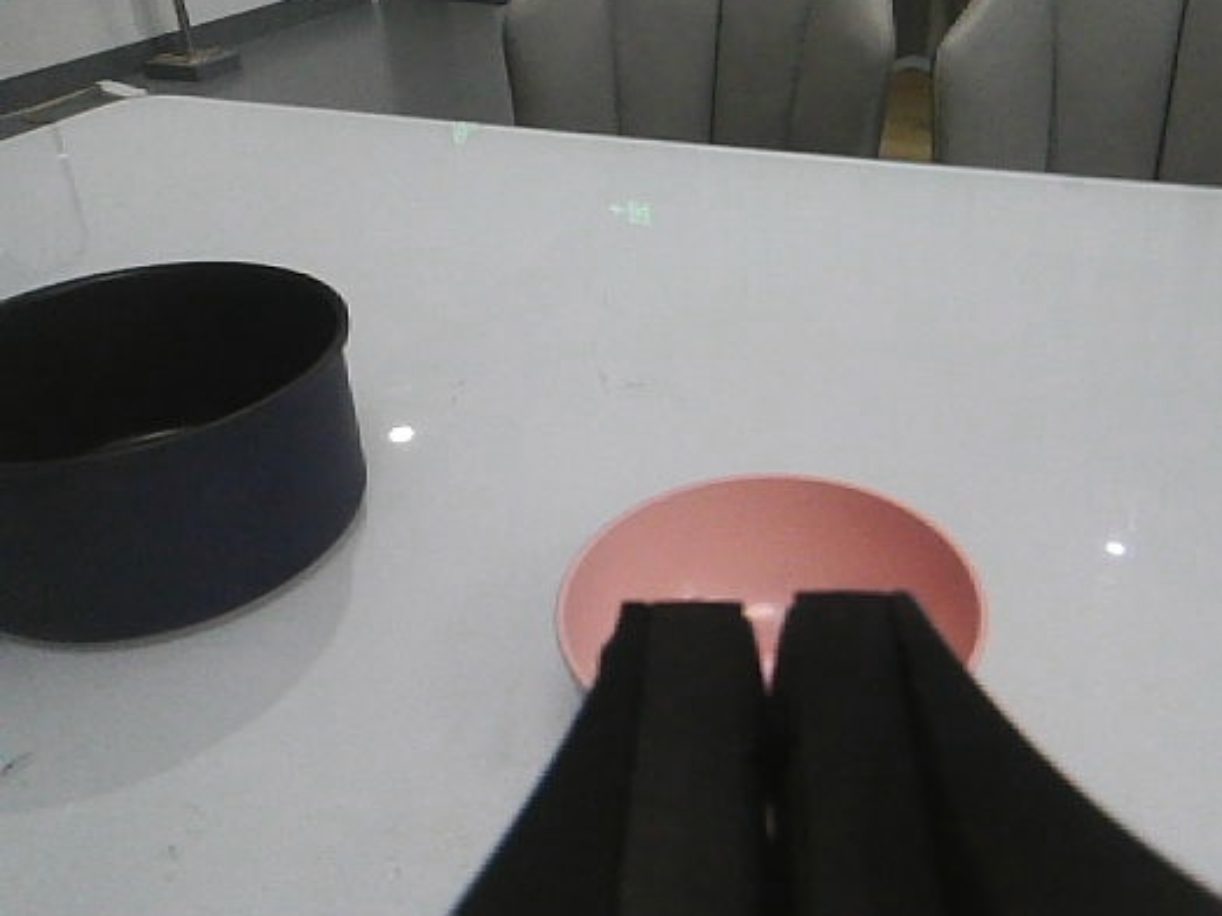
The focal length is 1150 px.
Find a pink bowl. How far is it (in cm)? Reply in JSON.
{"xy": [751, 538], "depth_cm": 42.7}
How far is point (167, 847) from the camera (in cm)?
35.3
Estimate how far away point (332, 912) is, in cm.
33.3
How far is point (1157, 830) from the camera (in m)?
0.356
